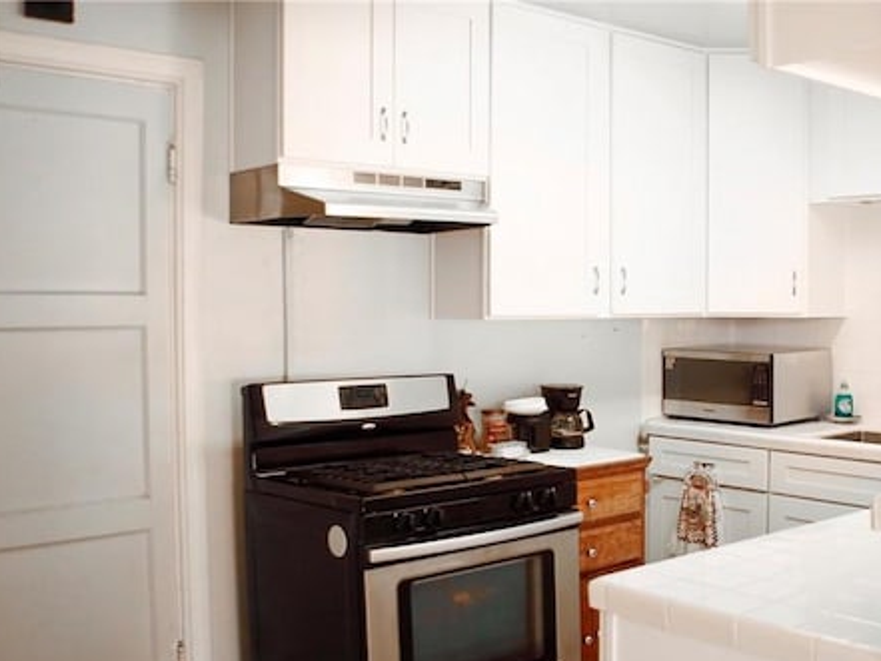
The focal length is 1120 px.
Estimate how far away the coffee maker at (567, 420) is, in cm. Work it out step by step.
Opposite edges: (567, 384), (567, 449)
Real size ≈ 23.7 cm
Size in pixels = 449 - 384 = 65 px
Distance = focal length · real size / size in pixels = 1120 · 23.7 / 65 = 408.4 cm
